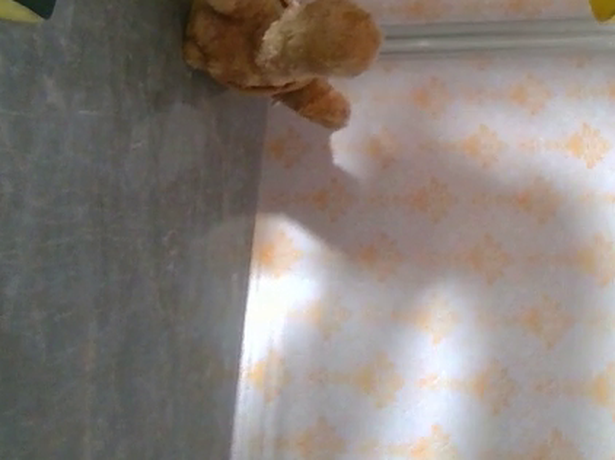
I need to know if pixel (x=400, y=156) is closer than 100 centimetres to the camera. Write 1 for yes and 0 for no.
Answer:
1
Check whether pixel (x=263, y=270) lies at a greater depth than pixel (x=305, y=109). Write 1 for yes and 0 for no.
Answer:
1
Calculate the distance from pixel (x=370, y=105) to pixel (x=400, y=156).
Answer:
8.4 centimetres
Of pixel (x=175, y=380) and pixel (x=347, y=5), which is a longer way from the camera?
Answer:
pixel (x=175, y=380)
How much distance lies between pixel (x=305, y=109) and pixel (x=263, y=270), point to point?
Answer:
22.6 centimetres
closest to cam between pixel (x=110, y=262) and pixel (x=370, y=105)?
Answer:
pixel (x=110, y=262)
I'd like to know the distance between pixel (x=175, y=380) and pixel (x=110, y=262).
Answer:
14.9 centimetres
